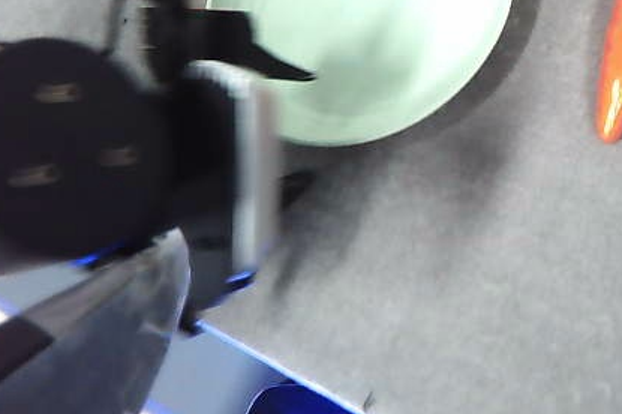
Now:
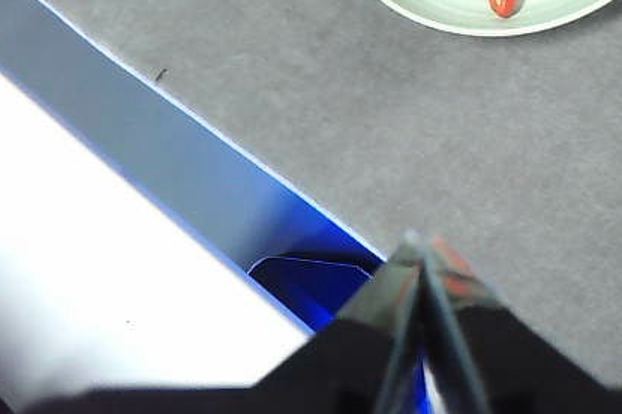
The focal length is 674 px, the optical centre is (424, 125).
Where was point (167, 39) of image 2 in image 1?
hidden
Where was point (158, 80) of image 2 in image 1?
hidden
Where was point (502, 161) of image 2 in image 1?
[394, 257]
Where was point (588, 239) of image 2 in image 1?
[481, 318]
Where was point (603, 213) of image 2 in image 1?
[491, 290]
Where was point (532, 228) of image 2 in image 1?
[430, 318]
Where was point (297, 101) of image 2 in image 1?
hidden
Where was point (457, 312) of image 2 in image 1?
on the gripper
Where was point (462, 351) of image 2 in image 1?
on the gripper
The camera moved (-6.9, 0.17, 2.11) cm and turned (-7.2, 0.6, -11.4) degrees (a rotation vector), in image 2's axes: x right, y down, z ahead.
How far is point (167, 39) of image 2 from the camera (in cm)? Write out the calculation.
Match in image 1: hidden, so can't triangulate
Estimated depth ≈ 40.7 cm
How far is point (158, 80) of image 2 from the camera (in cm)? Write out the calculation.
Match in image 1: hidden, so can't triangulate
Estimated depth ≈ 40.0 cm
